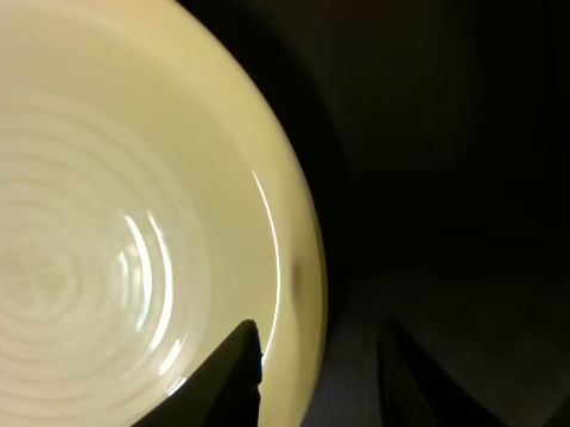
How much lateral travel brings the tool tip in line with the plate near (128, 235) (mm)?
left by 56 millimeters

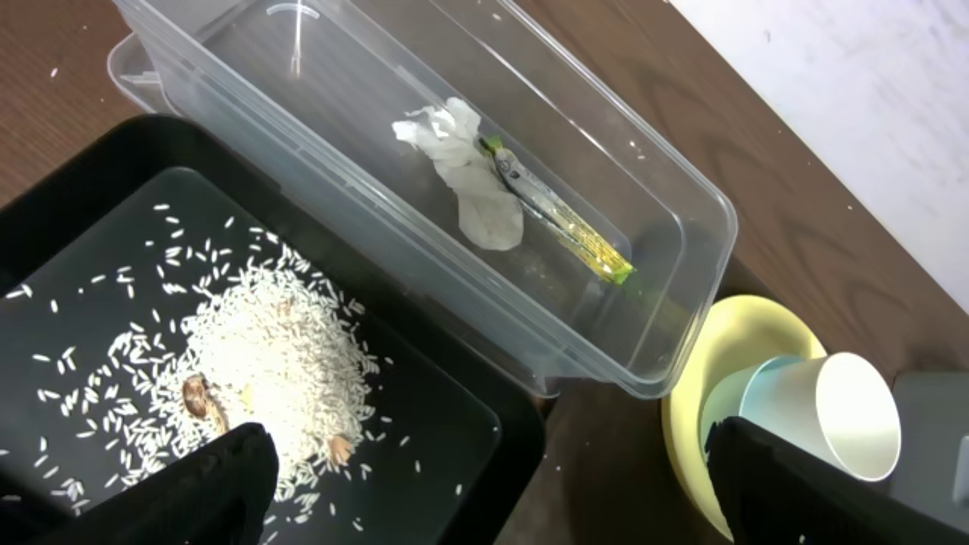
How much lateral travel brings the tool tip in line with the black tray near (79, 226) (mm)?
left by 203 millimeters

